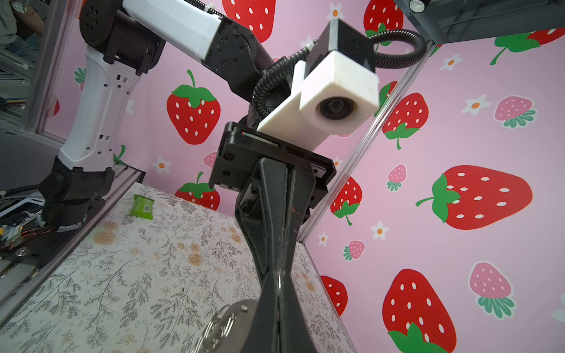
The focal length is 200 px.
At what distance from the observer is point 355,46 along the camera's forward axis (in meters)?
0.094

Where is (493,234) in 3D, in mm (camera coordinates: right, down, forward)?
(487, 132, 448)

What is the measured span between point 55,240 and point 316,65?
0.550m

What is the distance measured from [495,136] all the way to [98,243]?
0.984 meters

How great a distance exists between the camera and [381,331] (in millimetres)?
555

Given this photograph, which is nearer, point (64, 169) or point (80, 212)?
point (64, 169)

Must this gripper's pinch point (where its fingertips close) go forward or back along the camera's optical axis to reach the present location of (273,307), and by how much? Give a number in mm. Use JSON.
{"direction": "back", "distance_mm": 23}

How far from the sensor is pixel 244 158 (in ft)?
0.475

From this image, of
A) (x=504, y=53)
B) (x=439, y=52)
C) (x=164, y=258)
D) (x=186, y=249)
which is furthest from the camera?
(x=439, y=52)

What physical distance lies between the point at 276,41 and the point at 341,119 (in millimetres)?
691

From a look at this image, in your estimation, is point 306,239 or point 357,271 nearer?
point 357,271

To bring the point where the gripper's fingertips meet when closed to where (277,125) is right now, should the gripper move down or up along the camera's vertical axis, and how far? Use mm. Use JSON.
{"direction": "up", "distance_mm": 85}

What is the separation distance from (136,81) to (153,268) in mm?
367

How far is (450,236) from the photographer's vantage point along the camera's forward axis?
1.680ft

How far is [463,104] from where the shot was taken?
0.611m

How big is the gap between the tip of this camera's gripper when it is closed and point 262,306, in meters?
0.024

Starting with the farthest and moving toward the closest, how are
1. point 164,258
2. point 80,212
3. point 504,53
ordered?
point 504,53 > point 164,258 > point 80,212

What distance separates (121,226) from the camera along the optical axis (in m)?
0.486

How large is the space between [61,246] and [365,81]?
0.560m

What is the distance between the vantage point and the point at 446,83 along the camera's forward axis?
2.260 ft

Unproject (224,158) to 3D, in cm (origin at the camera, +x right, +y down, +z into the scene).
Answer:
(-4.0, -0.9, 14.6)

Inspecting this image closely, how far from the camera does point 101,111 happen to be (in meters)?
0.340

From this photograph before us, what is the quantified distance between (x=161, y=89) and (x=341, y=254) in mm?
845

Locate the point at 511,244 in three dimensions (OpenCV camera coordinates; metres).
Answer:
(0.493, 0.145, 0.418)

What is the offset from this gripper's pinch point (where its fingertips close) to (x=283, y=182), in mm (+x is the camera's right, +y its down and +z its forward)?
(4, -44, 43)

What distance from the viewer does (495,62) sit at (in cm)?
58.6
